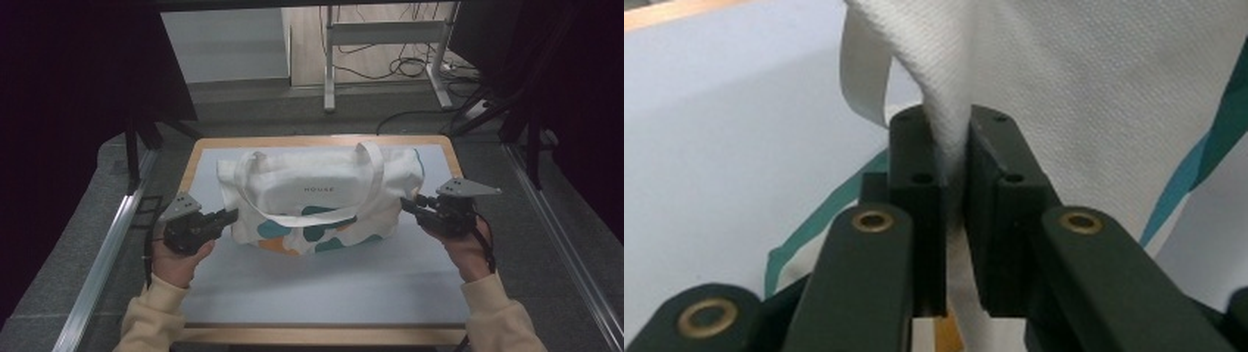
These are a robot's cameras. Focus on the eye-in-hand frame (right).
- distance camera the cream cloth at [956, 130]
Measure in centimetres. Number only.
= 10
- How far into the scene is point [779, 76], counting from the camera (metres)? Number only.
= 0.36
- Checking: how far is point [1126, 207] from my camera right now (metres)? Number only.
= 0.16
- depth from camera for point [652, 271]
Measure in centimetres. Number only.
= 24
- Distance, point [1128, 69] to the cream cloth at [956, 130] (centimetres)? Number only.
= 6
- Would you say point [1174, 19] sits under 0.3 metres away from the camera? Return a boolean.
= true
